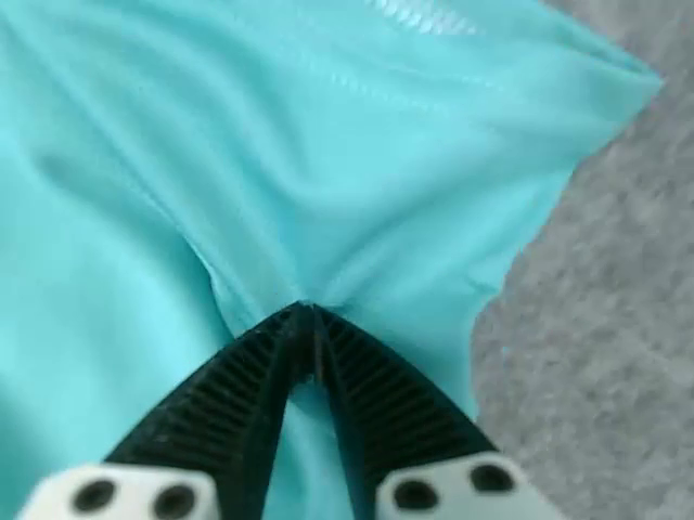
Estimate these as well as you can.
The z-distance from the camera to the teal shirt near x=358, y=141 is 11 centimetres.
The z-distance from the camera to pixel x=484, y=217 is 11 centimetres.
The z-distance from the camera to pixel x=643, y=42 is 11 centimetres.
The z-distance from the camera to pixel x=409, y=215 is 11 centimetres.
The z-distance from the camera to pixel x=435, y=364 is 12 centimetres.
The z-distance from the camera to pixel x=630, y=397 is 14 centimetres.
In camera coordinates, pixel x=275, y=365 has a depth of 11 centimetres.
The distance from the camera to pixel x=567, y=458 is 14 centimetres.
